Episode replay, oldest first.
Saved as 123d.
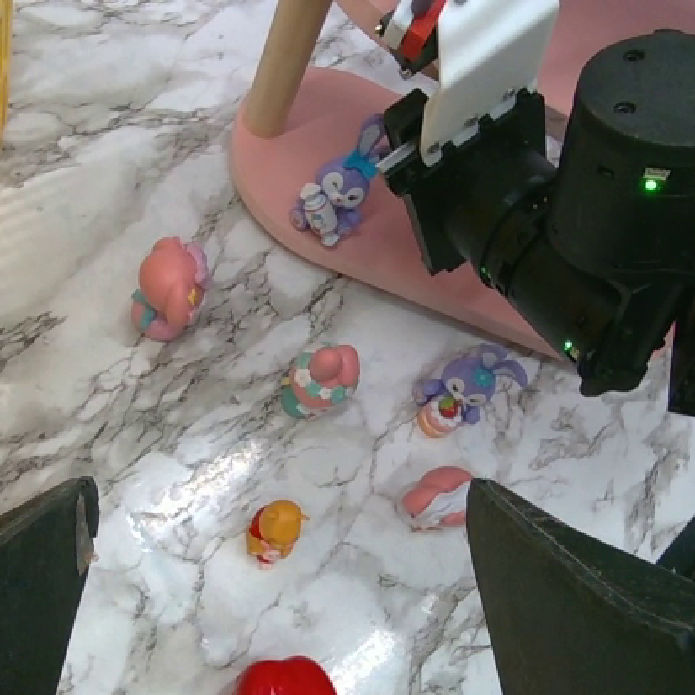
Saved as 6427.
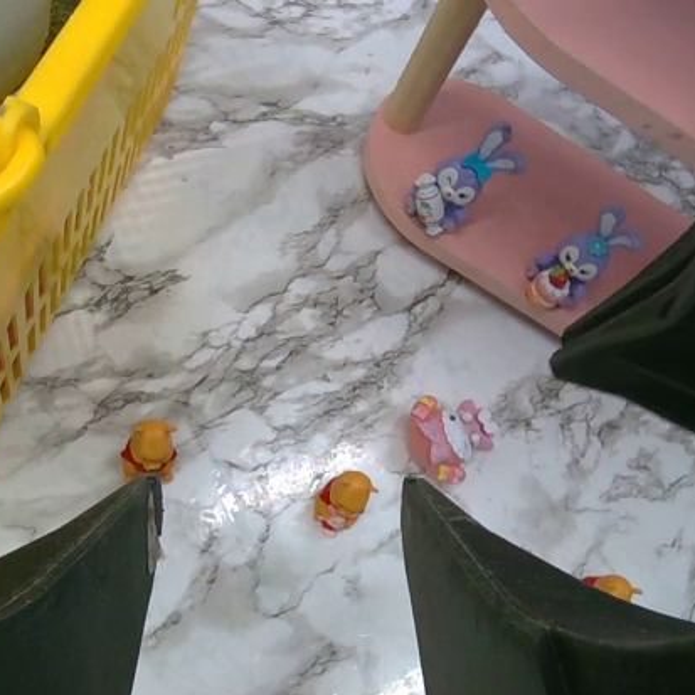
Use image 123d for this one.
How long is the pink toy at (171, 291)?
6.4 cm.
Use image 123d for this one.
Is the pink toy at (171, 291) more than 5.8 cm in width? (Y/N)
N.
